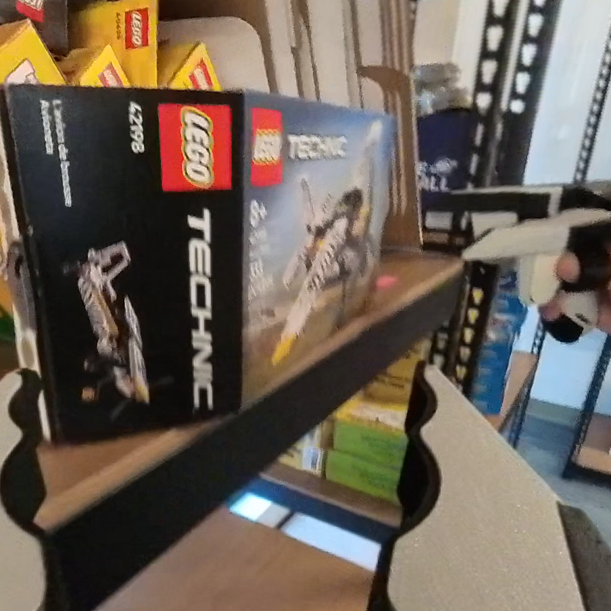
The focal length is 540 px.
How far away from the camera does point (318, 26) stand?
499 mm

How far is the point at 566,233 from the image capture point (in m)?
0.391

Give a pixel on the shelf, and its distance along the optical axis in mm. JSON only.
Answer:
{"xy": [251, 438], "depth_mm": 303}

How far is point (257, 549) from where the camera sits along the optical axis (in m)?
0.886

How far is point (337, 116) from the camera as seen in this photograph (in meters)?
0.334

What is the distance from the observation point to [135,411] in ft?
0.759

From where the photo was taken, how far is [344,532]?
108.1 centimetres

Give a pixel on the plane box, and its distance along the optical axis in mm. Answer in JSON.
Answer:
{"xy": [132, 260], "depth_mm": 218}
